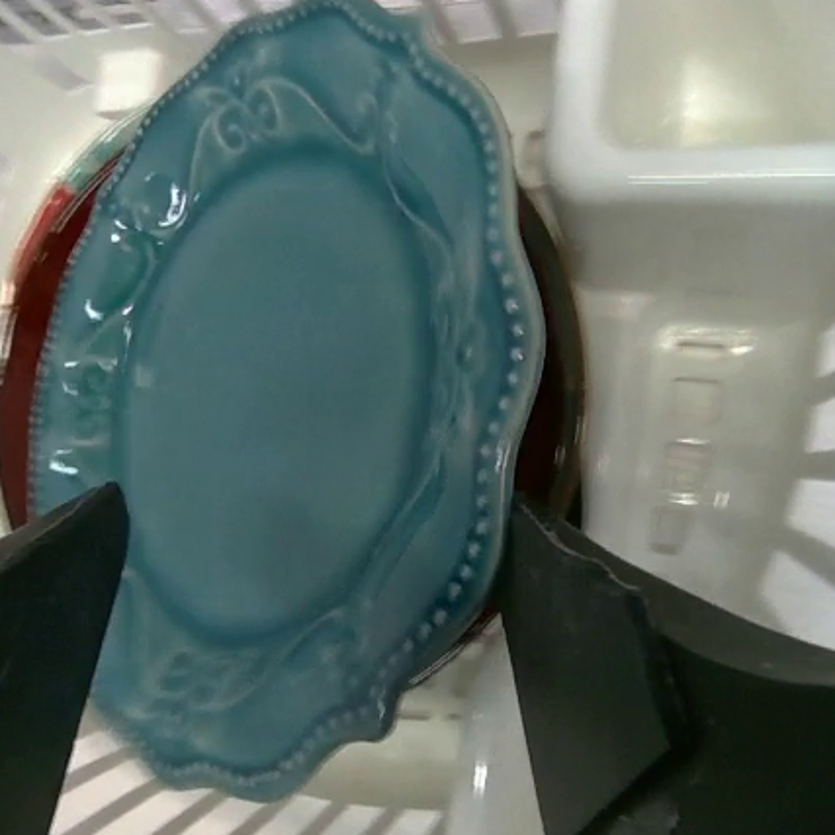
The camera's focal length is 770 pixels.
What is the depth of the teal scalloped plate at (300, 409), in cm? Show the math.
Physical span ≈ 18.6 cm
Edges: (199, 786), (371, 3)
Apparent span = √((371 − 199)² + (786 − 3)²) = 802 px
Depth = focal length × physical span ÷ apparent span = 770 × 18.6 ÷ 802 = 17.9 cm
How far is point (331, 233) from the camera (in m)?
0.193
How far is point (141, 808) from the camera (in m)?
0.265
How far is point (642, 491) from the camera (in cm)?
25.4
